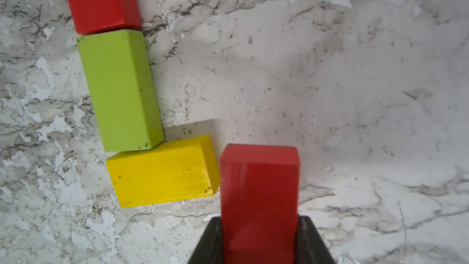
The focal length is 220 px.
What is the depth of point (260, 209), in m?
0.080
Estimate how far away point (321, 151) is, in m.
0.126
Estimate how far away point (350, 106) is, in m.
0.119
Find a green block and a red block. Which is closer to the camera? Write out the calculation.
Green block: at (114, 57), depth: about 11.4 cm
Red block: at (258, 169), depth: about 7.7 cm
Compare the depths: 7.7 < 11.4
Closer to the camera: red block
